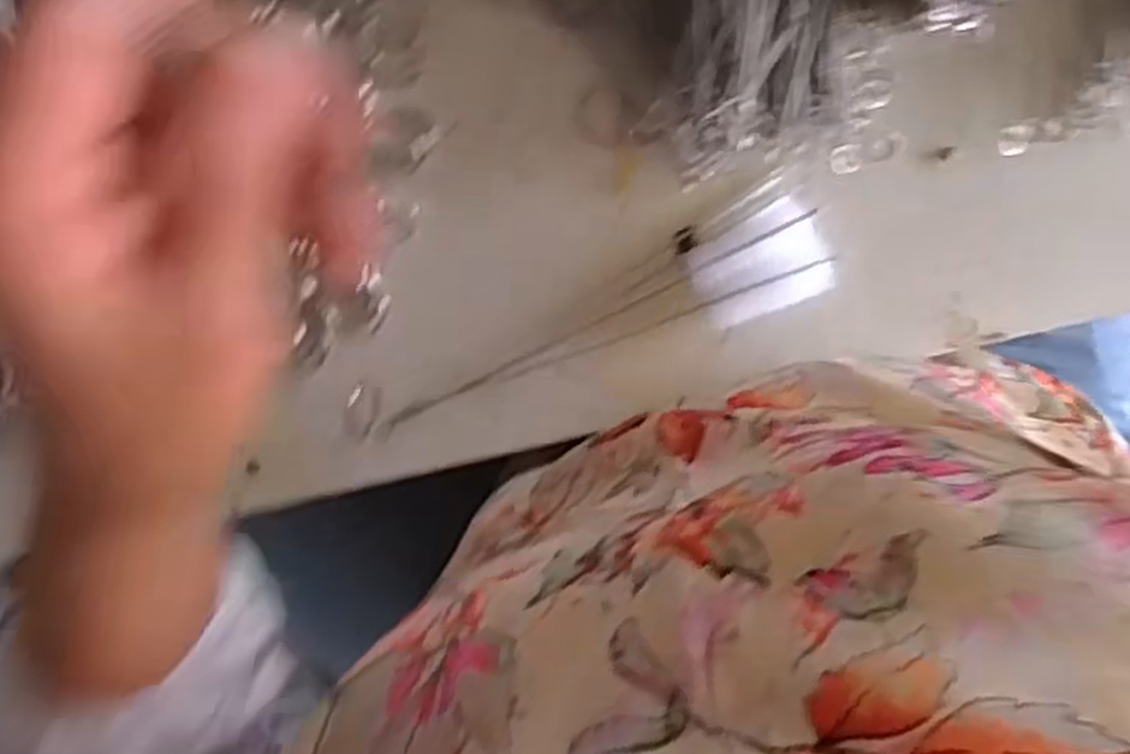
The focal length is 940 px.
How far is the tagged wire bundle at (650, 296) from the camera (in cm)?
38.3
